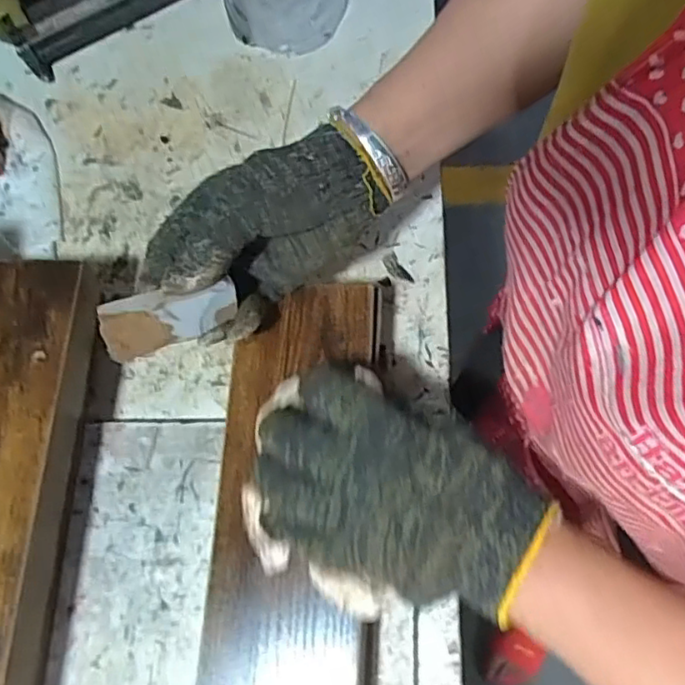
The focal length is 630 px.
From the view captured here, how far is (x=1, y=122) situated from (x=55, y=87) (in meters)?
0.055

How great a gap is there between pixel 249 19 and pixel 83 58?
0.155 metres

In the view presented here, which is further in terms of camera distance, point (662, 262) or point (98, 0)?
point (98, 0)

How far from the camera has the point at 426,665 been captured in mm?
388

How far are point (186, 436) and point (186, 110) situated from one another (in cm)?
28.1

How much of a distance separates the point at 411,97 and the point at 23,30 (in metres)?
0.387

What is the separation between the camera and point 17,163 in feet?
1.786

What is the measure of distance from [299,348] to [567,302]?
18.6 centimetres

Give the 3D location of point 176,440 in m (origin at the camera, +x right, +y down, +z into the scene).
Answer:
(-0.111, 0.066, 0.444)

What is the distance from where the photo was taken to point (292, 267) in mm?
385

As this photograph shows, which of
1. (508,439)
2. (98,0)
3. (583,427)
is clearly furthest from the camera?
(98,0)

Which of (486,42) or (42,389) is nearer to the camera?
(486,42)

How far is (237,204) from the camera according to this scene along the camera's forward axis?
33.9 cm

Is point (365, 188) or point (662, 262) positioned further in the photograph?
point (365, 188)

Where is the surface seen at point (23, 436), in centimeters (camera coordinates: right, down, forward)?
(-18.4, 5.4, 39.1)

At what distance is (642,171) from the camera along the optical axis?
217 millimetres

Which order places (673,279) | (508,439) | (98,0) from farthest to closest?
(98,0), (508,439), (673,279)

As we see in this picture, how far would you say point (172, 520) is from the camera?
0.426 meters

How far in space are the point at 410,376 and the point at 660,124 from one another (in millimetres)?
268

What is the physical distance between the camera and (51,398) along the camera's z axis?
399 millimetres

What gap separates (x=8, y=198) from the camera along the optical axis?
21.04 inches

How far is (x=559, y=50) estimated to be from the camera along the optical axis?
0.356 m

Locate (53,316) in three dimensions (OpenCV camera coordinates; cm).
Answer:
(-17.8, -1.7, 41.5)
